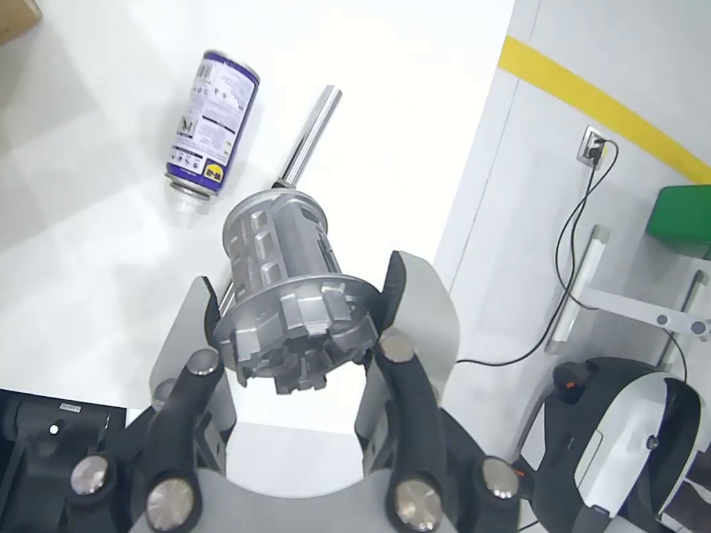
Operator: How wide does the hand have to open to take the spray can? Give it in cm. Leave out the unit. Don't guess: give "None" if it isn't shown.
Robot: 4
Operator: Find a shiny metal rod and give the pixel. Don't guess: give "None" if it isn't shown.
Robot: (311, 135)
